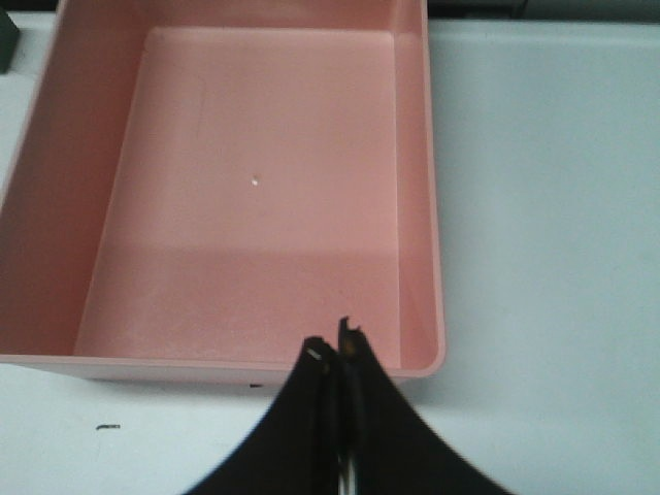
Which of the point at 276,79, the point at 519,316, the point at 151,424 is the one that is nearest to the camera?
the point at 151,424

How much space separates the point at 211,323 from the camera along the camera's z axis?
348 millimetres

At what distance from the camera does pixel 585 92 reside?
16.96 inches

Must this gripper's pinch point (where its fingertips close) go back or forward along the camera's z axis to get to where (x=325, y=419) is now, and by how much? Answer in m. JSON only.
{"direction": "back", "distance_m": 0.032}

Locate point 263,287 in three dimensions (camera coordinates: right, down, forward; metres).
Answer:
(-0.045, 0.036, 0.357)

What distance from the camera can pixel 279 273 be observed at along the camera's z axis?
1.185ft

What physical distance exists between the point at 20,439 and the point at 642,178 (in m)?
0.477

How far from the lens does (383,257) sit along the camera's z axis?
0.366 metres

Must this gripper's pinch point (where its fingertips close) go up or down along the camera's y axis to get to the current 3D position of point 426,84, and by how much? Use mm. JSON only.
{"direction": "up", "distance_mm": 124}

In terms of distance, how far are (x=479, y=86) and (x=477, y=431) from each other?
0.277m

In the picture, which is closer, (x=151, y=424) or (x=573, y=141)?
(x=151, y=424)

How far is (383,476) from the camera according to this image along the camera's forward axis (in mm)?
64

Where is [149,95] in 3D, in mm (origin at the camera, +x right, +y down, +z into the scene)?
(-149, -117, 428)

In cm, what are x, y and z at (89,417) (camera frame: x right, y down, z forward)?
(-15.2, 11.7, 32.9)

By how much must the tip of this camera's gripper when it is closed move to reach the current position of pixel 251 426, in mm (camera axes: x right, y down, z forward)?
(-51, 90, 208)

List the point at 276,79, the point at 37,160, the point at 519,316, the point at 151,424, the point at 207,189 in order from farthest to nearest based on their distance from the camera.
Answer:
the point at 276,79, the point at 207,189, the point at 519,316, the point at 151,424, the point at 37,160

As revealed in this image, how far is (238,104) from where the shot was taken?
42.4 centimetres

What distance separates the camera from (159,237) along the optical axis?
1.232 ft

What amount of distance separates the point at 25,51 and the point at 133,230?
215 millimetres

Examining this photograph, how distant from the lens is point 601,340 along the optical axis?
345 millimetres

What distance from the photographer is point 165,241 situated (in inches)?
14.72

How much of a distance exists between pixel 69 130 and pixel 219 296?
14.7 centimetres

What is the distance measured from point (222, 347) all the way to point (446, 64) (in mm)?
301

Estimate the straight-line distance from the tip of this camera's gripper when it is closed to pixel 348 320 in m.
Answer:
0.231

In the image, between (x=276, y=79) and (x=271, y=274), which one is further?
(x=276, y=79)

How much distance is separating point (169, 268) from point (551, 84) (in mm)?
346

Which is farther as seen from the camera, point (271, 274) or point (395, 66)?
point (395, 66)
